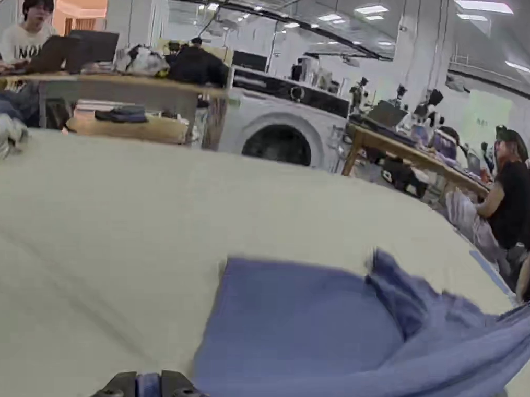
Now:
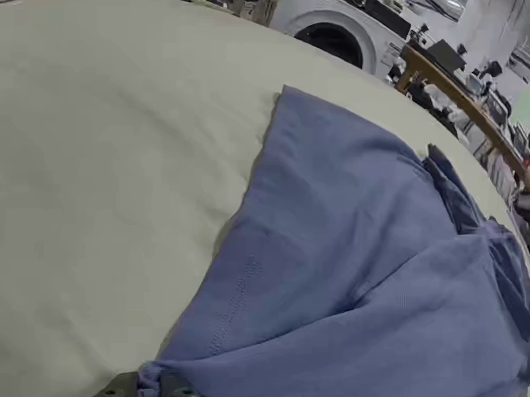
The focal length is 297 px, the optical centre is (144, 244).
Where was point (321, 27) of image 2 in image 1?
[268, 129]
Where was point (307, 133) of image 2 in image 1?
[245, 314]
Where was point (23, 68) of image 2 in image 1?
[9, 287]
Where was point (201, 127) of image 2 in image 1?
[156, 338]
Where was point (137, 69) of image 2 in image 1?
[102, 277]
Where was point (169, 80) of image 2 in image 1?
[129, 285]
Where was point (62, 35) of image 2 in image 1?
[35, 234]
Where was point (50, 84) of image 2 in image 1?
[34, 309]
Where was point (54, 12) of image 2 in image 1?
[25, 192]
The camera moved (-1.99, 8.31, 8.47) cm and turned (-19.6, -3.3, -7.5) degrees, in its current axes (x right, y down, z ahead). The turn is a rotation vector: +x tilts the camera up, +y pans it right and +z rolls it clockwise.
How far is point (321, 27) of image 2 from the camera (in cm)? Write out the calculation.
Match in image 1: (268, 129)
Lens distortion: too large to triangulate
Depth by eye: about 84.2 cm
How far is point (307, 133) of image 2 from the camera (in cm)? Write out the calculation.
Match in image 1: (245, 314)
Lens distortion: too large to triangulate
Depth by eye: about 22.5 cm
